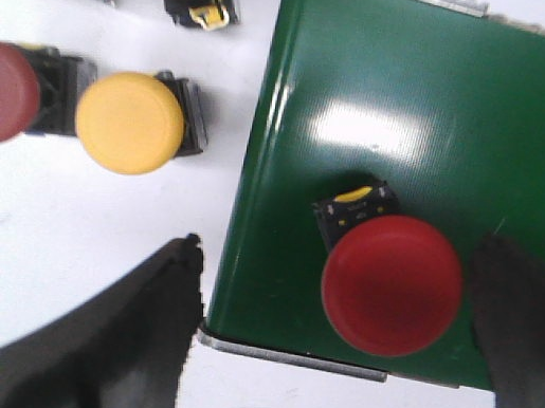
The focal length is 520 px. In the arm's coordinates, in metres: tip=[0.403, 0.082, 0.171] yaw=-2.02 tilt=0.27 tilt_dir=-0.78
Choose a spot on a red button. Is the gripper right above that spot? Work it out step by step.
Red button: pixel (392, 277)
Where the gripper would land: (314, 223)
Gap right in the image ≈ 0.021 m
Gap up in the image ≈ -0.007 m
Image right, in the arm's axes = (cos(yaw), sin(yaw)) = (cos(-2.02), sin(-2.02)) = (-0.434, -0.901)
Image up, in the arm's axes = (-sin(yaw), cos(yaw)) = (0.901, -0.434)
Move = gap right * image right + gap up * image up = 0.021 * (-0.434, -0.901) + (-0.007) * (0.901, -0.434) = (-0.015, -0.016) m
New position = tip + move = (0.403, 0.082) + (-0.015, -0.016) = (0.388, 0.066) m
Length of the move = sqrt((-0.015)^2 + (-0.016)^2) = 0.022 m
Lined up (within 0.02 m)? 0.022 >= 0.02, so no
